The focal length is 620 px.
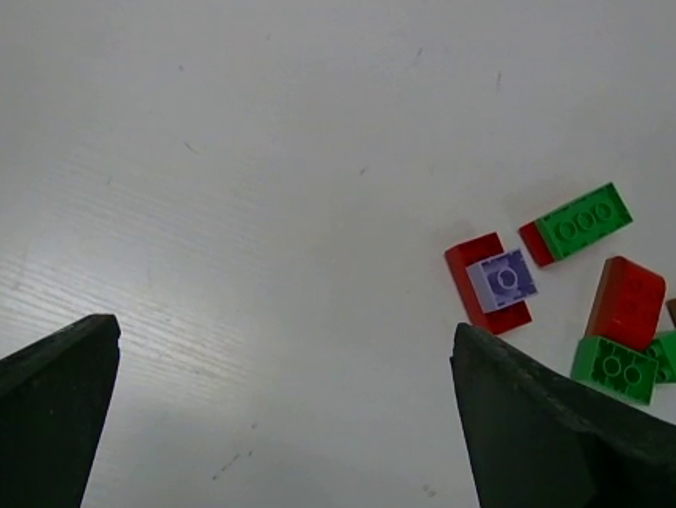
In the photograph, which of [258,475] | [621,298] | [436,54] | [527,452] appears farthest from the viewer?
[436,54]

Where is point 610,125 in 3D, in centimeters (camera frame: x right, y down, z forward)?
(20.8, -9.8, 48.2)

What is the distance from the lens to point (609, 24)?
50.4cm

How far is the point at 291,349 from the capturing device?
38.6cm

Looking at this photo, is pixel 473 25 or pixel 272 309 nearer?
pixel 272 309

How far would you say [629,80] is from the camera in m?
0.496

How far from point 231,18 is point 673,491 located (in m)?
0.423

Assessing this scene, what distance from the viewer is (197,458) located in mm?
359

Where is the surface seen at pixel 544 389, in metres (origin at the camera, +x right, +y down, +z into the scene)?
(0.033, 0.022, 0.101)

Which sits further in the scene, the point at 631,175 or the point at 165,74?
the point at 631,175

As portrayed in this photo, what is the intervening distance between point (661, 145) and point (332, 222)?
10.75 inches

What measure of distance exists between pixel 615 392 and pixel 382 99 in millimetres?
250

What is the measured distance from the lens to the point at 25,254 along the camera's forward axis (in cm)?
36.0

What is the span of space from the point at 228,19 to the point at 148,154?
4.47 inches

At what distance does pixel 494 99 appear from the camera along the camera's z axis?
0.462m

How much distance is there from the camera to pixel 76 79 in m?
0.390

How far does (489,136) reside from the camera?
454mm

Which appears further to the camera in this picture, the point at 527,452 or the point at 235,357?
the point at 235,357

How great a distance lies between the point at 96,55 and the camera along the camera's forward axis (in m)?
0.397

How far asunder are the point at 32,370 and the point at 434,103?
1.274 feet

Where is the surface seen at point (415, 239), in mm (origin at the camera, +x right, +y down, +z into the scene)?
(52, -9, 422)

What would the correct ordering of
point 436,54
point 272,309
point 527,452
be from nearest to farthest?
point 527,452 < point 272,309 < point 436,54

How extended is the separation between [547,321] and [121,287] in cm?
28.5
